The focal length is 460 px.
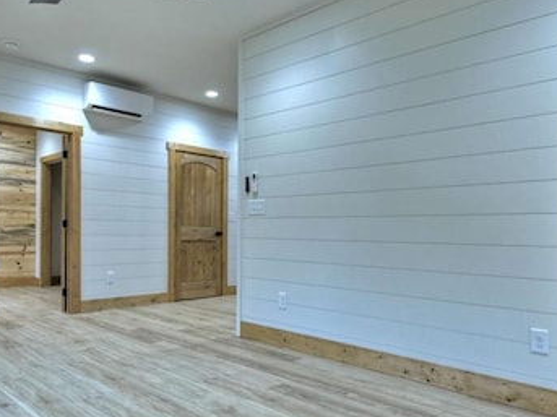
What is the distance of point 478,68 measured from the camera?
283 centimetres

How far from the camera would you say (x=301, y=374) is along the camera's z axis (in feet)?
10.0

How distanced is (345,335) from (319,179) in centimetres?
121

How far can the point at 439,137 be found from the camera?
297cm

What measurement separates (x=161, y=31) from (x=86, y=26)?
0.65 m

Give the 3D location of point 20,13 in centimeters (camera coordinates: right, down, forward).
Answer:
(-215, -161, 385)

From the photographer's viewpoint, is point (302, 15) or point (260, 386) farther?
point (302, 15)

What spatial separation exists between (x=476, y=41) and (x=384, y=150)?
846mm

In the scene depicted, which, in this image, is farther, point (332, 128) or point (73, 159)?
point (73, 159)

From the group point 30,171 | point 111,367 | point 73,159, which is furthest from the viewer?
point 30,171

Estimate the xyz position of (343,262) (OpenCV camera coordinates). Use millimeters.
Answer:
(481, 408, 3420)

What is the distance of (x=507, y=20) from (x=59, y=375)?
353 cm

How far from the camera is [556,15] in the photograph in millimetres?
2578

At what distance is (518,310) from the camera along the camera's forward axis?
8.47 ft

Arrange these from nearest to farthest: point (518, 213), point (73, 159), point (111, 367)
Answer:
1. point (518, 213)
2. point (111, 367)
3. point (73, 159)

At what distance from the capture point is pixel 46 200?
7638mm

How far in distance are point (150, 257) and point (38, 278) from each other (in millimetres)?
3088

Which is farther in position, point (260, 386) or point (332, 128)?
point (332, 128)

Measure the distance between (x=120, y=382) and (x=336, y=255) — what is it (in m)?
1.74

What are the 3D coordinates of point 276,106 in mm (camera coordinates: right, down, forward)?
(-19, -863, 3981)

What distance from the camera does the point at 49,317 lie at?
4905 millimetres

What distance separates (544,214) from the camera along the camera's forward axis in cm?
253

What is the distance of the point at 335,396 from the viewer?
2.64 meters
